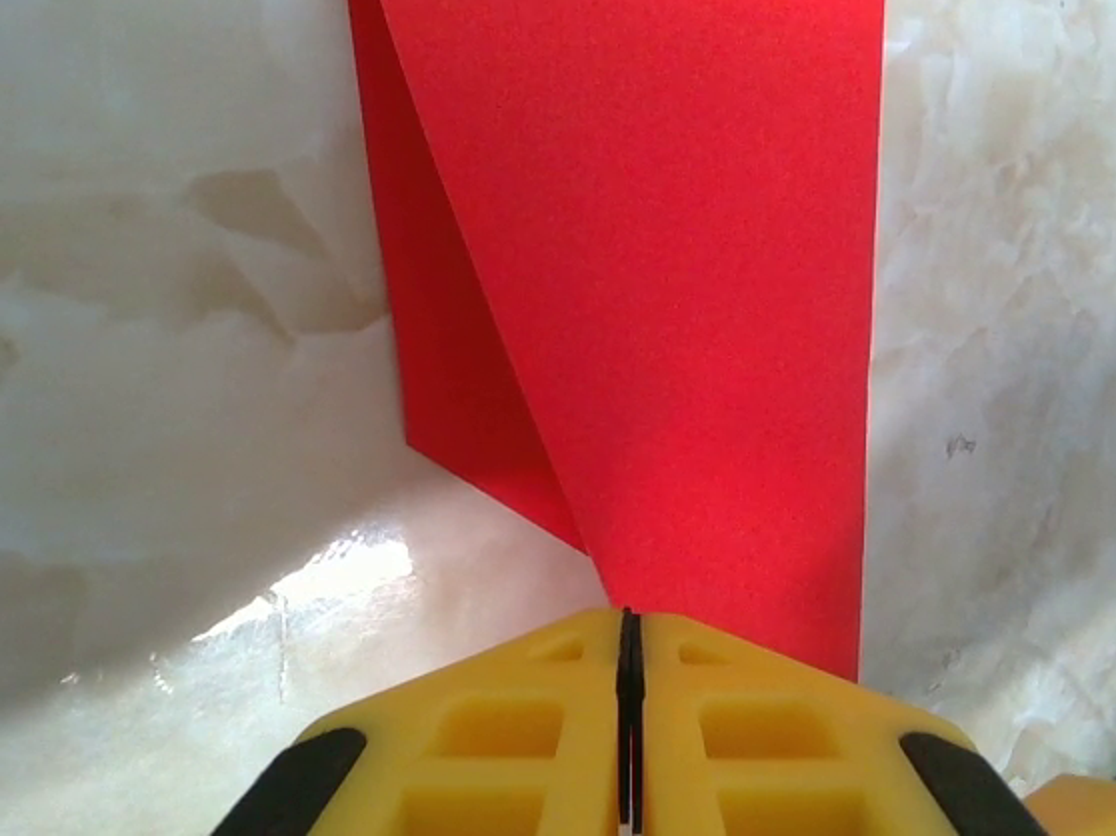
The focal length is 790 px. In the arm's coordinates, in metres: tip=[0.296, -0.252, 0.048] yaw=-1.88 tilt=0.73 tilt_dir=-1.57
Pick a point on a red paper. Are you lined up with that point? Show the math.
Red paper: pixel (633, 65)
Going straight down, the gripper lands at: (487, 545)
Gap right in the picture ≈ 0.024 m
Gap up in the picture ≈ 0.070 m
Picture right, in the arm's axes = (cos(yaw), sin(yaw)) = (cos(-1.88), sin(-1.88)) = (-0.304, -0.953)
Picture up, in the arm's axes = (-sin(yaw), cos(yaw)) = (0.953, -0.304)
Move = gap right · picture right + gap up · picture up = 0.024 · (-0.304, -0.953) + 0.070 · (0.953, -0.304) = (0.059, -0.044) m
Target = tip + move = (0.296, -0.252) + (0.059, -0.044) = (0.355, -0.296) m
Distance to move = √(0.059² + (-0.044)²) = 0.074 m
Lined up (within 0.02 m)? 0.074 ≥ 0.02, so no
